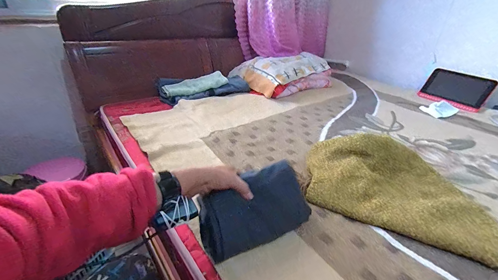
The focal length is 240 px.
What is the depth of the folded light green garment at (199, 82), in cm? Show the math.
Edge pixels: (165, 94), (227, 77)
True span ≈ 34.0 cm
Span in the image = sqrt((227 - 165)^2 + (94 - 77)^2) = 64 px
Distance = focal length * true span / span in the image = 240 * 34.0 / 64 = 127.5 cm
